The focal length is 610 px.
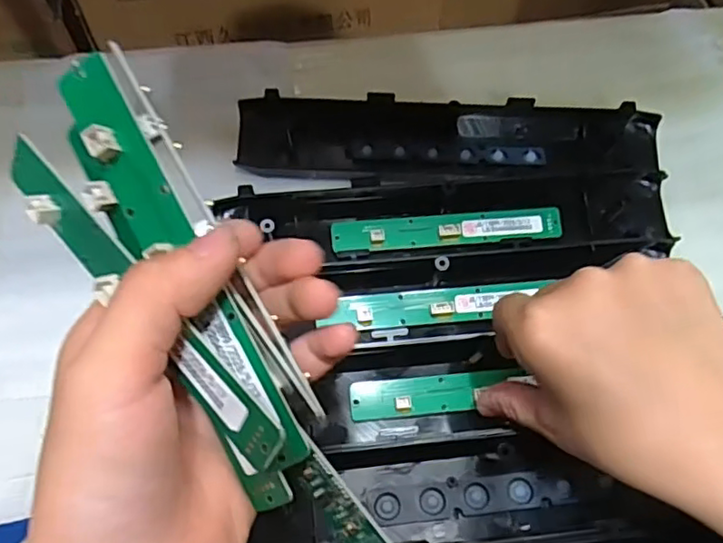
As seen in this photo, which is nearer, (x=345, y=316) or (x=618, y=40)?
(x=345, y=316)

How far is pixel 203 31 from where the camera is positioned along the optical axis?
3.179 feet

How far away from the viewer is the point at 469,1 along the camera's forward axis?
105.4 cm

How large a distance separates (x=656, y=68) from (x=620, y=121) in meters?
0.09

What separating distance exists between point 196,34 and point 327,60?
1.930 feet

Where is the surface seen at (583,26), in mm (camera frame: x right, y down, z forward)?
(176, -191, 488)

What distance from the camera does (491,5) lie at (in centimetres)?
107.4

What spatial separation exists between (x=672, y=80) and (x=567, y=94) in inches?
3.08

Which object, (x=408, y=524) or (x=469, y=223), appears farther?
(x=469, y=223)

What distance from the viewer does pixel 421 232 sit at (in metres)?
0.36

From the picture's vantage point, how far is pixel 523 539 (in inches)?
10.86

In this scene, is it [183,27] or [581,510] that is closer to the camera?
[581,510]

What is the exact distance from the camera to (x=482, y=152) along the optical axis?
0.41 m

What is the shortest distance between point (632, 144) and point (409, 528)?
11.20 inches

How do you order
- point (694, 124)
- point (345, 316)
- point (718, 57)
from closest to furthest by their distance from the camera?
point (345, 316) → point (694, 124) → point (718, 57)

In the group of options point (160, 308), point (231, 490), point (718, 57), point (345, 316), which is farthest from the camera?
point (718, 57)

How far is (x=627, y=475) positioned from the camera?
0.699 feet

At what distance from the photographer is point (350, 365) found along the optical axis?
31.8cm

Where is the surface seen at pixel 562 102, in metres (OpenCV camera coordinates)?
(0.147, -0.122, 0.446)

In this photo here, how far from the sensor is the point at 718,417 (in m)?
0.20

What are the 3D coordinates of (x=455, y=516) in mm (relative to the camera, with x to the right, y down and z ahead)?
(46, 118, 283)

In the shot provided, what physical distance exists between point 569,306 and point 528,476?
11.4 cm

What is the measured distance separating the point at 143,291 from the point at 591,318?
0.15 m
